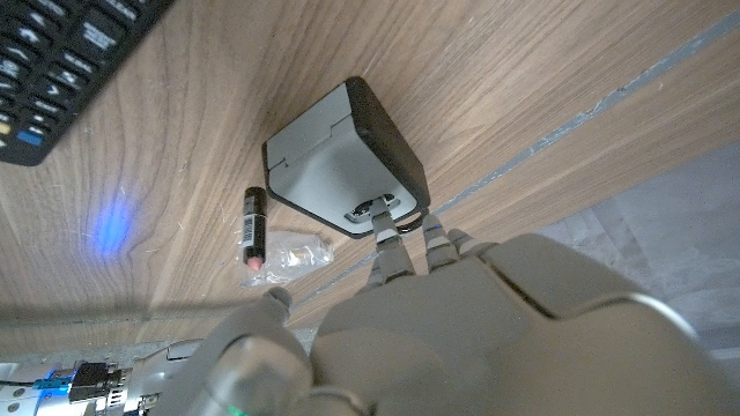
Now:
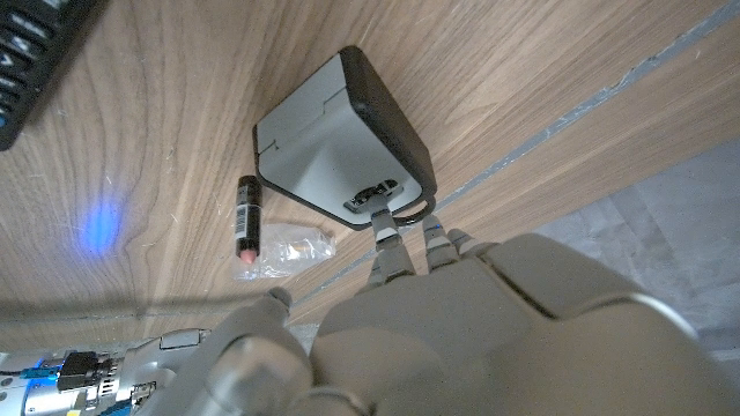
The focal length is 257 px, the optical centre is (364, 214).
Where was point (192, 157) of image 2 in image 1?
[203, 170]
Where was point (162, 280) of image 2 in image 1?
[161, 284]
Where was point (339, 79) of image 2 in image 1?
[345, 106]
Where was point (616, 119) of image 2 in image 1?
[593, 139]
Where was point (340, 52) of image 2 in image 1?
[346, 82]
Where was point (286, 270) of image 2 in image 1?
[286, 276]
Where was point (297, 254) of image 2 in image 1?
[297, 261]
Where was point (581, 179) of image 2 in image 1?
[563, 192]
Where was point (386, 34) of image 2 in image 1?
[387, 66]
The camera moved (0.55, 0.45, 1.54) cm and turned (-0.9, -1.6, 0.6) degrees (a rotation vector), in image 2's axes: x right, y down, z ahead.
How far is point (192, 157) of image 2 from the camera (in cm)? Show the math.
In image 1: (203, 170)
Lens distortion: small
Without the rotation = (203, 170) rotated by (0.9, 1.6, -0.6) degrees = (212, 168)
Shift in x = 212 - 192 = 20 px
Pixels from centre = 212 - 364 = -152 px
Depth = (focal length · move right - pixels from centre · move ahead) / shift = (257 · 0.55 - (-152) · 1.54) / 20 = (141.35 - (-234.08)) / 20 = 375.43 / 20 = 18.8 cm
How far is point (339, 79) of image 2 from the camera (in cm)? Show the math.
In image 1: (345, 106)
Lens distortion: small, but non-square pixels can throw off triangulation
Depth ≈ 13.3 cm
